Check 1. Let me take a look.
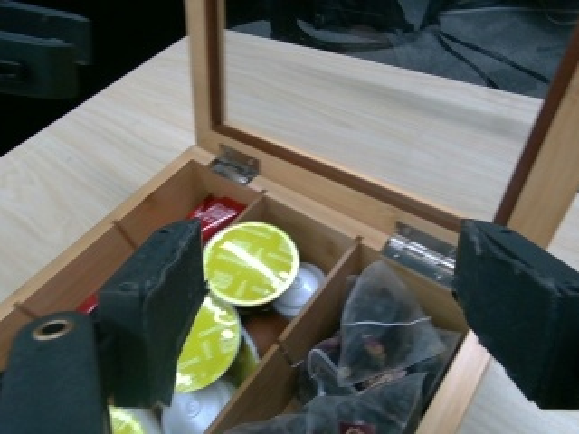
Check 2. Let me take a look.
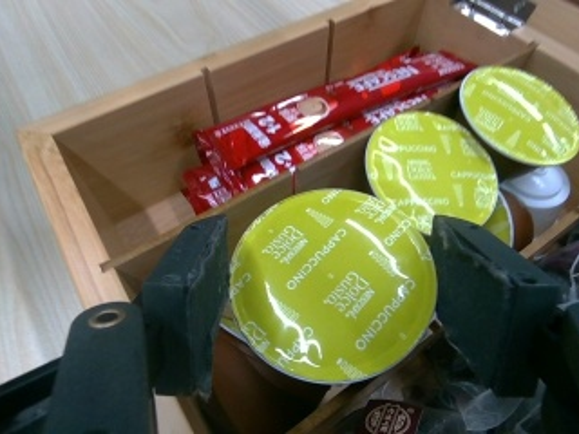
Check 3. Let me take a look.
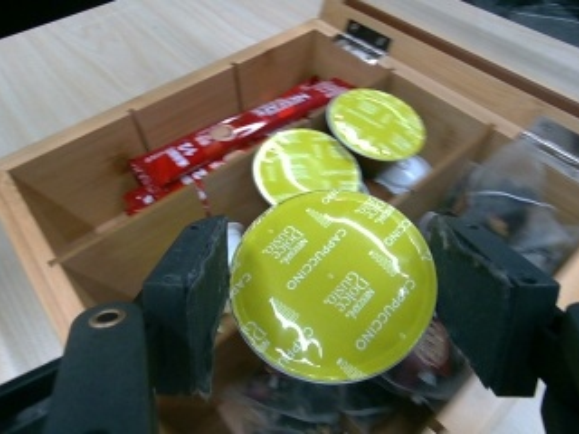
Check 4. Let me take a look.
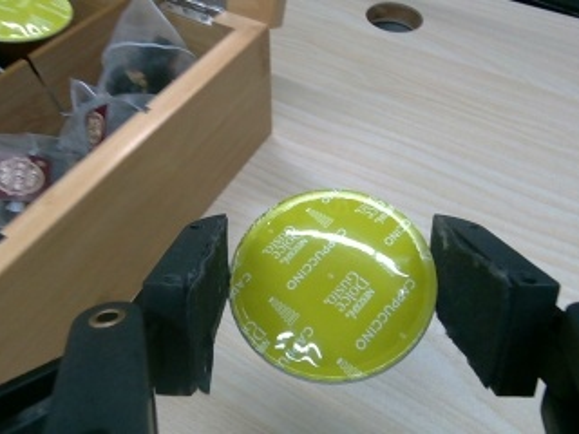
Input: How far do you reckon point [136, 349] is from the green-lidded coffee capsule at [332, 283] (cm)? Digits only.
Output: 4.4
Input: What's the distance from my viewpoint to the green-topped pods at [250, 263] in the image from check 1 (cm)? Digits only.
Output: 21.3
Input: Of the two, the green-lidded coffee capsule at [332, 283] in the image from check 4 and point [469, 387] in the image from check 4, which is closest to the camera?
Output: green-lidded coffee capsule at [332, 283] in the image from check 4
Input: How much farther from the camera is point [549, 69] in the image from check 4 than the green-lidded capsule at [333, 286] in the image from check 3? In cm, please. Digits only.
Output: 21.8
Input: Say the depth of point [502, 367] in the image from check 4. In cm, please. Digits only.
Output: 7.1
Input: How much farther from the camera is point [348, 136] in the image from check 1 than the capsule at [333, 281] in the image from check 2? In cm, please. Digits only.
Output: 12.9
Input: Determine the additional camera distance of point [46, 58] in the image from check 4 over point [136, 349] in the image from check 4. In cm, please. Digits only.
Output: 12.6
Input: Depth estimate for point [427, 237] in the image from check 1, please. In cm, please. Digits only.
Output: 19.8
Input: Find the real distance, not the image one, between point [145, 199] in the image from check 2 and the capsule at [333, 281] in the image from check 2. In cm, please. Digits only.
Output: 14.7
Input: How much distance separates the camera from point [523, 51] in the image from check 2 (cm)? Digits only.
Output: 18.1
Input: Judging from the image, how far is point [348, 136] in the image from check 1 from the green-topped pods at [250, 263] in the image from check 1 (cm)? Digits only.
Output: 8.8
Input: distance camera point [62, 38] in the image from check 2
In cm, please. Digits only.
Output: 31.7
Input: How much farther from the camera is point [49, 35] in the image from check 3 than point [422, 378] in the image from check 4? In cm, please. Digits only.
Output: 24.3
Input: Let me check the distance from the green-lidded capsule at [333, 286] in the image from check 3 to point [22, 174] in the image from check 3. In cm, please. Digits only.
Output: 18.7
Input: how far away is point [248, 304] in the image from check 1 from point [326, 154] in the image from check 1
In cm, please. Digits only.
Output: 9.6
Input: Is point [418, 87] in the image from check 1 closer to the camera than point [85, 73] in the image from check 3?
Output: yes
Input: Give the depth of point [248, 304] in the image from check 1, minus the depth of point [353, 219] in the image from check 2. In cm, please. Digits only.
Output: 10.7
